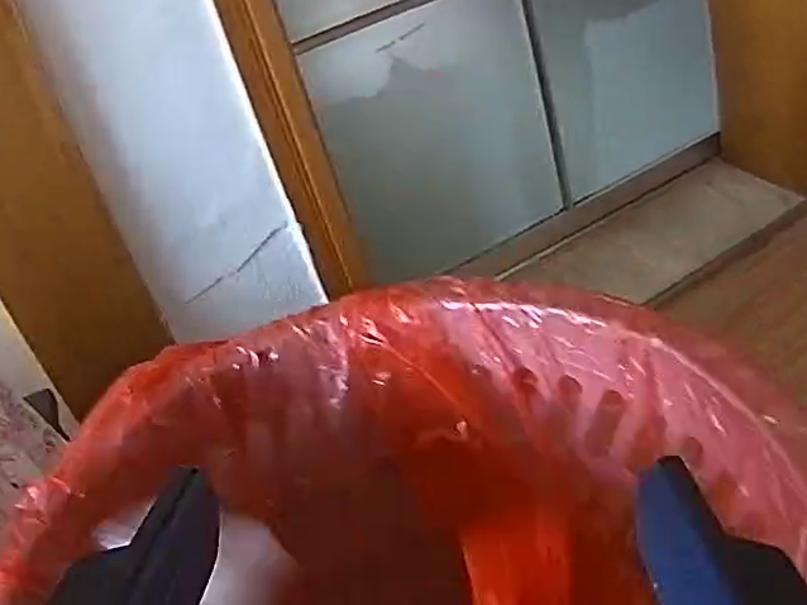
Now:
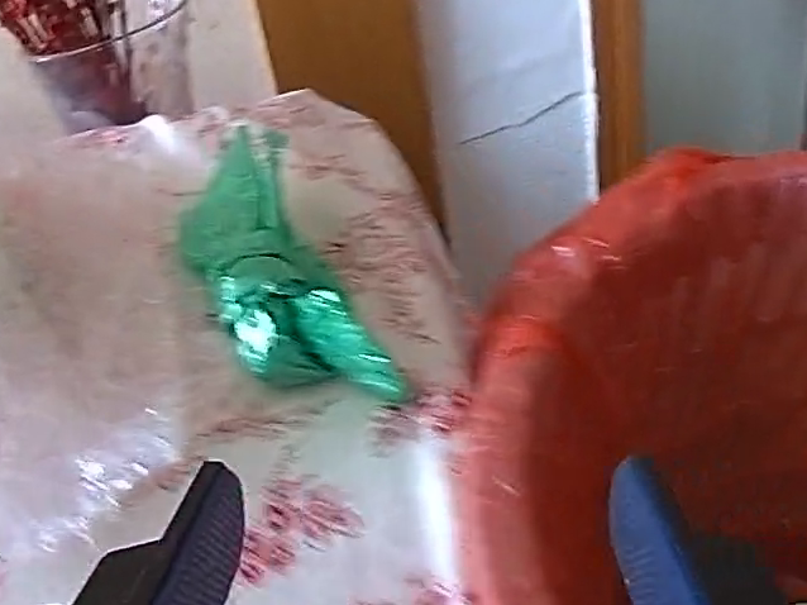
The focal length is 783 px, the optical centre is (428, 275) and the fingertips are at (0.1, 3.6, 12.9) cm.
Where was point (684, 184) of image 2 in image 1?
[146, 397]
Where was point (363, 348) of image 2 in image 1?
out of view
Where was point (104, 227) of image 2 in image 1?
out of view
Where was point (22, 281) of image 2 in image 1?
out of view
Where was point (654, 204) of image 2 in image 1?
[111, 428]
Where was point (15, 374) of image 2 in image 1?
out of view
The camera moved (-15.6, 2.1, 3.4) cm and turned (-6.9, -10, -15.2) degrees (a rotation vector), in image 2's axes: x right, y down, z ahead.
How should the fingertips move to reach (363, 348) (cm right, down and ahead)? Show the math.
Match in image 1: out of view, so can't triangulate
Depth by eye ~ 22.0 cm
Right of the camera = (x - centre x) * depth / focal length = (363 - 428) * 22.0 / 783 = -1.8 cm
Down from the camera = (y - centre y) * depth / focal length = (348 - 275) * 22.0 / 783 = 2.1 cm
From the fingertips = (right, down, depth) - fingertips = (-1.8, 2.1, 22.0) - (0.1, 3.6, 12.9) = (-1.9, -1.5, 9.1) cm
Between the fingers? no
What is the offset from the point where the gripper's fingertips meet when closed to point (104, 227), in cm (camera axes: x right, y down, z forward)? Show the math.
Match in image 1: out of view, so can't triangulate
Depth by eye ~ 29.1 cm
Right of the camera ~ -12.9 cm
Down from the camera ~ -1.9 cm
From the fingertips = (right, down, depth) - fingertips = (-12.9, -1.9, 29.1) - (0.1, 3.6, 12.9) = (-13.0, -5.5, 16.2) cm
Between the fingers? no
